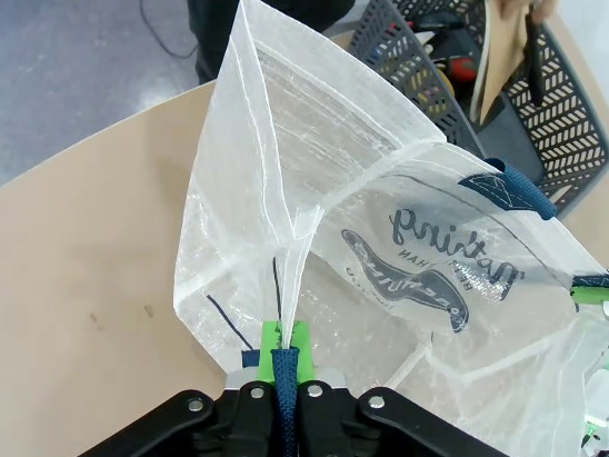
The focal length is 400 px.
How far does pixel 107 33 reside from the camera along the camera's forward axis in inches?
48.58

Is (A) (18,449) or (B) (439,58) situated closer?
(A) (18,449)

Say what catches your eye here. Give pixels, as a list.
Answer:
- translucent whitish plastic shopping bag (407, 247)

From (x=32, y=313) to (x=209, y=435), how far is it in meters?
0.36

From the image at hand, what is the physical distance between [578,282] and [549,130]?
33.4 cm

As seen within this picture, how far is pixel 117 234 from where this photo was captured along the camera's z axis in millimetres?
373

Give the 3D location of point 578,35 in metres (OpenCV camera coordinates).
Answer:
(0.936, -0.657, 1.033)

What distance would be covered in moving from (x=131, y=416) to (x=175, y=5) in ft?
4.70

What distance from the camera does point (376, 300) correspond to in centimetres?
41.5

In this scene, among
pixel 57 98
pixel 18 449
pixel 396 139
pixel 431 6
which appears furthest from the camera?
pixel 57 98

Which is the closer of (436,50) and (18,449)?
(18,449)

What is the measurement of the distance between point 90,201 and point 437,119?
13.44 inches

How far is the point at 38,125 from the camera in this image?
115.7 centimetres

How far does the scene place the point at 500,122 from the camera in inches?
18.86

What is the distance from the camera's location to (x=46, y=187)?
35.8cm

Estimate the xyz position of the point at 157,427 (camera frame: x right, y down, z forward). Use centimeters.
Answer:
(-3.6, 4.9, 8.6)

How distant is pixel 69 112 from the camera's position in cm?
118.3

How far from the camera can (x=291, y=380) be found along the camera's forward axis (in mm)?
113
